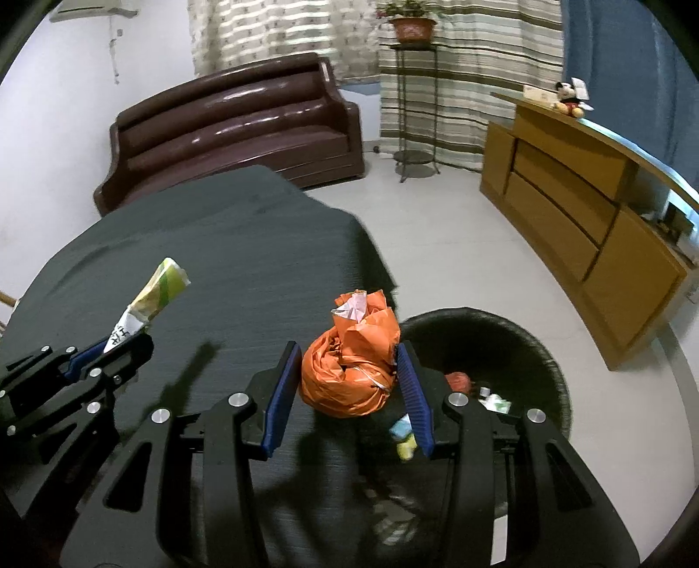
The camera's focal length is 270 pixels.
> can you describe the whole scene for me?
a gripper is holding a crumpled orange wrapper near a round black bin with some bits of trash in it, next to a table with a dark cover. another robot arm on the left has a crumpled wrapper too. behind them there's a dark brown leather sofa, a potted plant on a tall stand, patterned curtains and a wooden cabinet.
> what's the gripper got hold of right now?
a crumpled orange plastic wrapper
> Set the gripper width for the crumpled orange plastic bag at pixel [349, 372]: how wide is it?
The estimated width of the crumpled orange plastic bag at pixel [349, 372] is 3.6 centimeters.
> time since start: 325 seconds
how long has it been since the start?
it's been 325 seconds since the start.
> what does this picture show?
it shows a robot gripper holding some crumpled orange plastic by a black bin in a room with a sofa and a dark-covered table.
